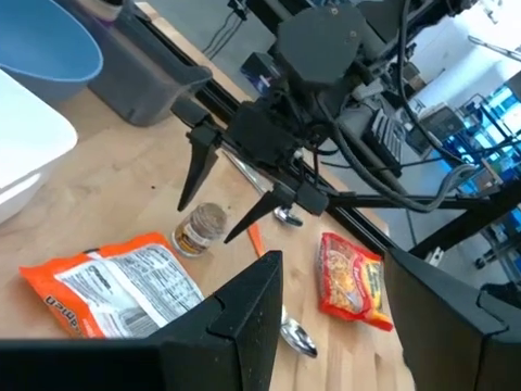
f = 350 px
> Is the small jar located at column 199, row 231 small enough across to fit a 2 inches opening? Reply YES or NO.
YES
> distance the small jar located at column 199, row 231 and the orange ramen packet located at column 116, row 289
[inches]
3.8 inches
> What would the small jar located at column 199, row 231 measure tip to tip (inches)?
2.5 inches
